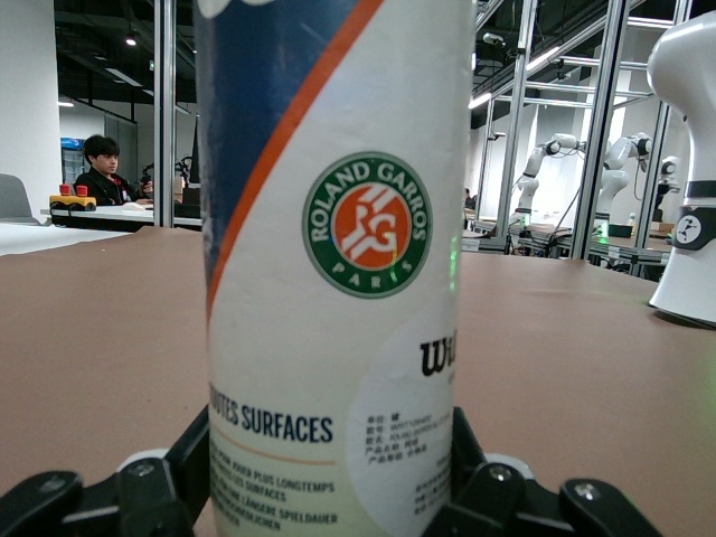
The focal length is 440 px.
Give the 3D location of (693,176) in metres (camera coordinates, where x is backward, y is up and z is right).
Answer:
(-0.560, 0.127, 0.433)

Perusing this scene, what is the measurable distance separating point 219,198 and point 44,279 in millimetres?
578

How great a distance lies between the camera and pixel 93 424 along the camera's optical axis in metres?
0.23

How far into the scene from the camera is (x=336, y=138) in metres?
0.10

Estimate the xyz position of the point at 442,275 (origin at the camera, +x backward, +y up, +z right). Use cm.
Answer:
(-11.0, -0.1, 2.1)

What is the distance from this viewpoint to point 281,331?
0.336 ft

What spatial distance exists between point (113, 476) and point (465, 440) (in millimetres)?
96

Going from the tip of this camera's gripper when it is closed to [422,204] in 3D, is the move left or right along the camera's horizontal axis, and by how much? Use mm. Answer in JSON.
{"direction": "right", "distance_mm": 25}

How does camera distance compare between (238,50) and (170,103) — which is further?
(170,103)

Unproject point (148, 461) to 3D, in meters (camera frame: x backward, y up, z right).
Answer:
(-0.112, -0.049, -0.056)

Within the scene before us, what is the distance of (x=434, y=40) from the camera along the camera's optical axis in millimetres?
97

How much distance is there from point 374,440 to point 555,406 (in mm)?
236

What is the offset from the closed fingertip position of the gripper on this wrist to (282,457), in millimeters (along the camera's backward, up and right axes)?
(58, 17, -9)

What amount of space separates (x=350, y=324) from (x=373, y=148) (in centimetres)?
4.1

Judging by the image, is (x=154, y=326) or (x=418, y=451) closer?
(x=418, y=451)

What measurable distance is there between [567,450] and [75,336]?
1.242 feet

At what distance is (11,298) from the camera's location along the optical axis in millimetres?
453

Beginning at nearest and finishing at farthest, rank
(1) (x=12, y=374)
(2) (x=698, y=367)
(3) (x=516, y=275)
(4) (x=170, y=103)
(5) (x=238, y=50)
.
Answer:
(5) (x=238, y=50)
(1) (x=12, y=374)
(2) (x=698, y=367)
(3) (x=516, y=275)
(4) (x=170, y=103)

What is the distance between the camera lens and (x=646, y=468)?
231mm

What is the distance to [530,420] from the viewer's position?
276 millimetres

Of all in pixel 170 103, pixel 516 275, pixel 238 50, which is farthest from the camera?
pixel 170 103

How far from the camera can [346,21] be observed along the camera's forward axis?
90 mm

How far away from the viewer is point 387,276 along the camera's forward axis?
103 mm

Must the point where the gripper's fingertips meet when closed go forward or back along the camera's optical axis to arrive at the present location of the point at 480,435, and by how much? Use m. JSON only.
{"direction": "forward", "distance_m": 0.088}

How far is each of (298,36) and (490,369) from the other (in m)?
0.32

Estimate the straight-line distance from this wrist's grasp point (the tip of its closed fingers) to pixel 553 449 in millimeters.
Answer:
148
